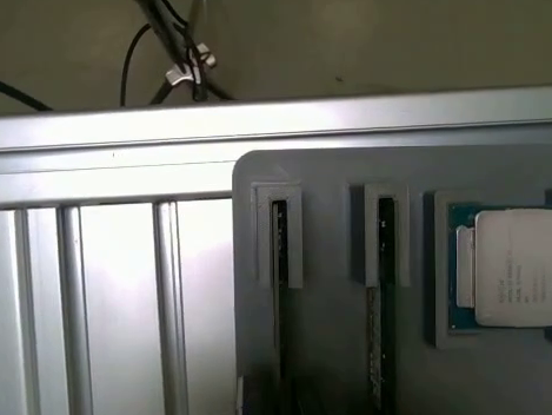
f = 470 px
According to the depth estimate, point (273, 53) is 1.041 m from the camera.
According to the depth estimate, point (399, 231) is 0.159 m from the camera.
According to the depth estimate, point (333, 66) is 1.054 m from the camera.
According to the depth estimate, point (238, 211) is 0.176 m from the camera.
